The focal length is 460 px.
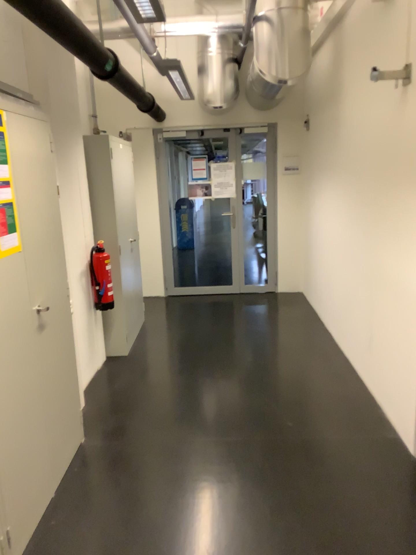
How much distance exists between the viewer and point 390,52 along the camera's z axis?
8.50 feet

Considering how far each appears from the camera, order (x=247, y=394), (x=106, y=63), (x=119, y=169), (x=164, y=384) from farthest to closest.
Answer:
(x=119, y=169), (x=164, y=384), (x=247, y=394), (x=106, y=63)

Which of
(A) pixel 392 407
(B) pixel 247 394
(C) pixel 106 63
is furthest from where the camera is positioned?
(B) pixel 247 394

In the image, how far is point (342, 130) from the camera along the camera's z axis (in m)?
3.67

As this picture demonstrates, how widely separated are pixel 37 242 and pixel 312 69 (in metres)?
3.53

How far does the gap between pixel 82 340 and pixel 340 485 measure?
2.04 meters

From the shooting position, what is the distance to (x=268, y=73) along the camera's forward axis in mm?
3789

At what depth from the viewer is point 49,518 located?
7.08ft

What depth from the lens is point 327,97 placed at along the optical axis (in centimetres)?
413

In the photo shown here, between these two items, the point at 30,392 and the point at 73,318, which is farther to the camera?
the point at 73,318

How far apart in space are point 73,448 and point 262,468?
43.1 inches

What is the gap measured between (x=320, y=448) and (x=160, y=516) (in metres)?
0.99

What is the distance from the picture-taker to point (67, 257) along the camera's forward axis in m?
3.29

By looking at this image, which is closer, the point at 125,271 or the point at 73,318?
the point at 73,318

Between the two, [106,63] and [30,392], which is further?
[106,63]

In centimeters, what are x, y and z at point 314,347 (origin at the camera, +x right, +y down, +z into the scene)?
(96, 67, 410)

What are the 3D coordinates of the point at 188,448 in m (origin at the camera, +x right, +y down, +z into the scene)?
(-0.11, 1.03, 2.65)

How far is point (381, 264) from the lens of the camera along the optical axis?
2893 mm

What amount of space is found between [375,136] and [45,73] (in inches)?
81.3

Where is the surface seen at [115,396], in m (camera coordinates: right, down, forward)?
(-0.67, 0.90, 3.31)

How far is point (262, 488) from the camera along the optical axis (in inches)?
90.5

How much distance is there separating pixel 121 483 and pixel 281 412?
114cm

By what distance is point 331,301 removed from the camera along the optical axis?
425 centimetres
